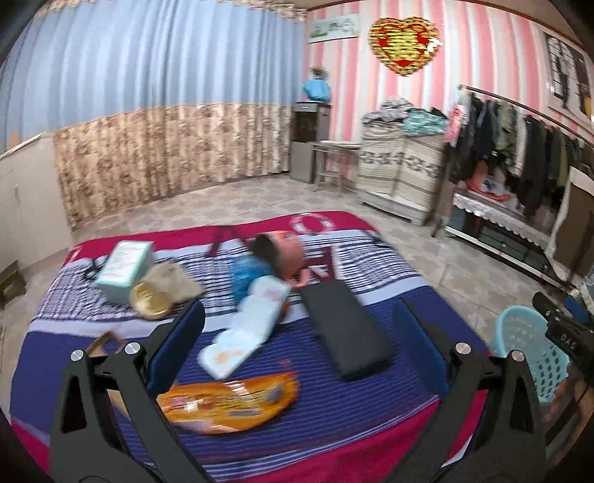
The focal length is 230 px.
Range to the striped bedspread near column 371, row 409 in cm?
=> Around 17.8cm.
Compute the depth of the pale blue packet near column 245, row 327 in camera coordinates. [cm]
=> Around 26.4cm.
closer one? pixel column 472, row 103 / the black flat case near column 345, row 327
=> The black flat case near column 345, row 327.
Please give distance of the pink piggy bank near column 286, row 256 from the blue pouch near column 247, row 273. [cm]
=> Around 6.2cm.
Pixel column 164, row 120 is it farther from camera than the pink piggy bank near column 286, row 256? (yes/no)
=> Yes.
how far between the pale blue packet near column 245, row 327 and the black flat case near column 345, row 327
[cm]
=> Around 12.4cm.
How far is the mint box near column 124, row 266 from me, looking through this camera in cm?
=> Around 27.5cm.
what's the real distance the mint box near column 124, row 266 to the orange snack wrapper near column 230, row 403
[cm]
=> Around 25.1cm.
